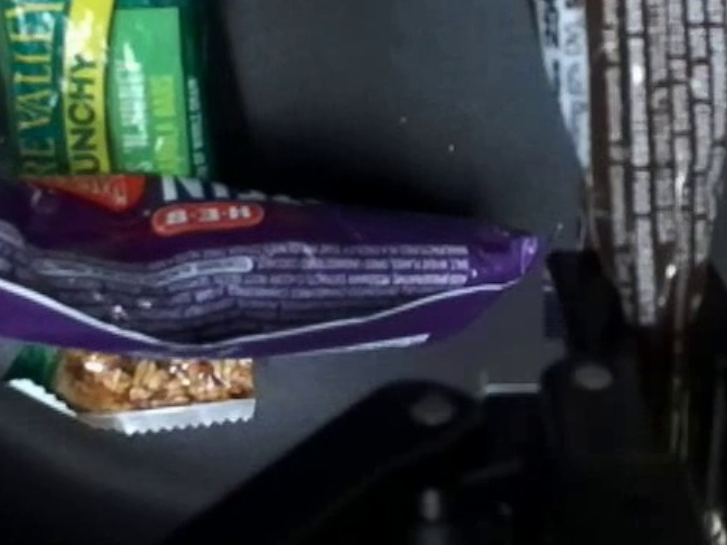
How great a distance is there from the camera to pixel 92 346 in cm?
21.9

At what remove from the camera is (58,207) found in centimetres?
22.2

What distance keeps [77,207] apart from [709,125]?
0.132 metres

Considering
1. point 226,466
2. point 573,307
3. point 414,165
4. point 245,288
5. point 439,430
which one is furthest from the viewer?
point 226,466

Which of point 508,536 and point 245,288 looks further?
point 245,288

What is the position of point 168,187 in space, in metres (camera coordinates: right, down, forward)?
(-0.040, -0.018, 0.236)

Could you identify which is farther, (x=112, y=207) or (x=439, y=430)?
(x=112, y=207)

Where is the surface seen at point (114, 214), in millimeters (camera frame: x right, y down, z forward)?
(-49, -12, 229)

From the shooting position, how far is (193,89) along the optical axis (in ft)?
0.769

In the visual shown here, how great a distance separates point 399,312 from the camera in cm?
24.0

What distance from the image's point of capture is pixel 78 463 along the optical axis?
0.914 feet

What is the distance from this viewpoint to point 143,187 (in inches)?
9.23

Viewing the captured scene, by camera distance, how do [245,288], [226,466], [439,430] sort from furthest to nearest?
[226,466] → [245,288] → [439,430]

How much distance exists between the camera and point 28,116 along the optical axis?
23.2cm

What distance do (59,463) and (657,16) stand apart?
7.68 inches

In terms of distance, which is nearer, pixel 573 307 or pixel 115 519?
pixel 573 307

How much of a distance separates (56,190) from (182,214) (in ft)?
0.081

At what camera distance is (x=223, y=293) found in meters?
0.223

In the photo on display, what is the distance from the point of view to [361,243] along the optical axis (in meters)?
0.236

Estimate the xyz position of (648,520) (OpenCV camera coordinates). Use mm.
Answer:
(23, 20, 93)

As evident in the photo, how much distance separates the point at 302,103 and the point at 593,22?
5.25 inches
